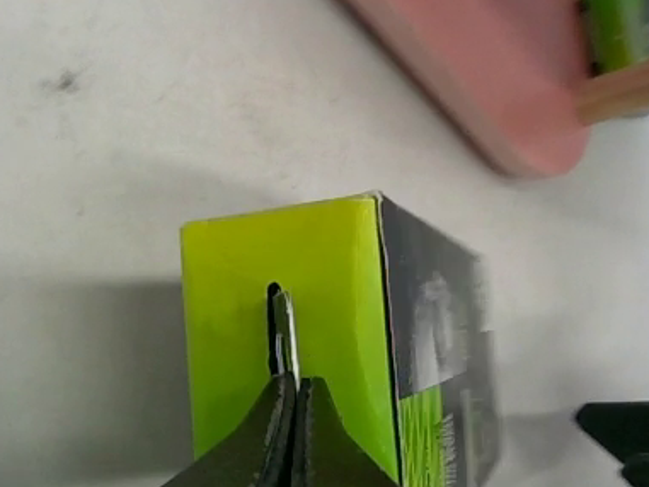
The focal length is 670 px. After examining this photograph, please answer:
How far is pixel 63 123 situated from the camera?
0.234 meters

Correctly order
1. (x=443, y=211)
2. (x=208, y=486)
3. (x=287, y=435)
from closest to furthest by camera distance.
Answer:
(x=208, y=486)
(x=287, y=435)
(x=443, y=211)

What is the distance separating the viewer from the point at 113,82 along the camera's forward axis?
0.250 meters

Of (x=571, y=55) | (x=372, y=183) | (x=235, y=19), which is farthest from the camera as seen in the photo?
(x=571, y=55)

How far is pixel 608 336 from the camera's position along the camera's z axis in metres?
0.533

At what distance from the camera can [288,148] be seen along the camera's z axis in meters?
0.309

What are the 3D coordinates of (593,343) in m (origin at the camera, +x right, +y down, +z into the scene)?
(0.209, 0.078, 0.514)

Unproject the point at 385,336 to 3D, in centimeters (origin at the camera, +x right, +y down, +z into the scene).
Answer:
(1.4, 2.1, 14.8)

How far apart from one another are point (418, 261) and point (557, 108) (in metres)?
0.313

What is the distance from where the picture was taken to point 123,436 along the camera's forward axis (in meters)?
0.229

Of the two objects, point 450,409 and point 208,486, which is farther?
point 450,409

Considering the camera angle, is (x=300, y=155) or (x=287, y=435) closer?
(x=287, y=435)

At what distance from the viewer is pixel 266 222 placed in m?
0.156

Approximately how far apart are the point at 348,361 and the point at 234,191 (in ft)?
0.498

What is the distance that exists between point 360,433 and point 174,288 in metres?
0.133

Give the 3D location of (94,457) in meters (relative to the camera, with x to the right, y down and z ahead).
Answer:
(-0.078, 0.072, 0.221)

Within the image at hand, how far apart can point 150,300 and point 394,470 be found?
134 millimetres

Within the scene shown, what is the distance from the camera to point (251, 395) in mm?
154

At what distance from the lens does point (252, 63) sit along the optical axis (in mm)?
301

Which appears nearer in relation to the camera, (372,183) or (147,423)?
(147,423)

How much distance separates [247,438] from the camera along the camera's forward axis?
10.1 centimetres

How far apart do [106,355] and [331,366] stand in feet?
0.376
